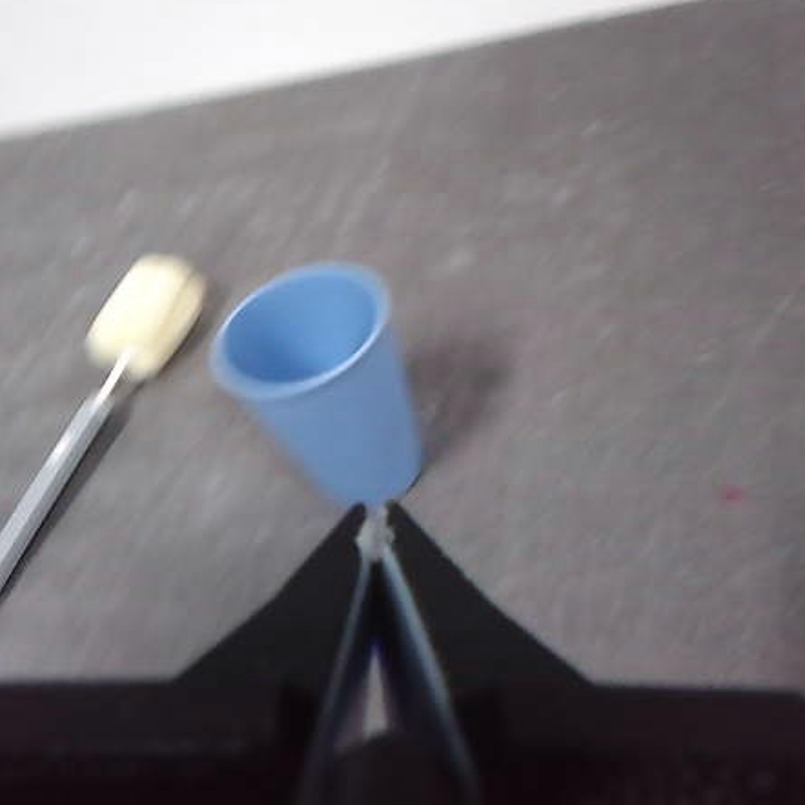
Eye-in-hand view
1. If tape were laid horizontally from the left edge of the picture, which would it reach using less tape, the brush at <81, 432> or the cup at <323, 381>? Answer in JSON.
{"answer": "the brush"}
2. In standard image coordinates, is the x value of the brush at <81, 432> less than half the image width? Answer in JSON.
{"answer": "yes"}
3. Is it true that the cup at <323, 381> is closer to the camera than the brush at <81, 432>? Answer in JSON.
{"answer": "yes"}
